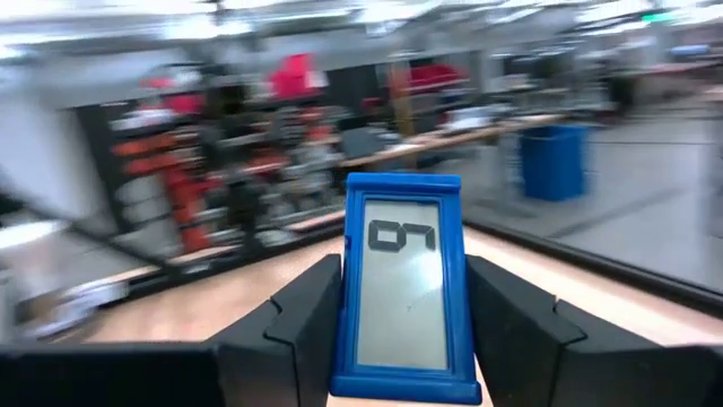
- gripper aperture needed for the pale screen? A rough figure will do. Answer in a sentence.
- The span of the pale screen from edge to edge is 2 cm.
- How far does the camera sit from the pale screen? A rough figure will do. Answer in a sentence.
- The camera sees the pale screen at a depth of 10 cm.
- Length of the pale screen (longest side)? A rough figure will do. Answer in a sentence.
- Measured end to end, the pale screen is approximately 5 cm.
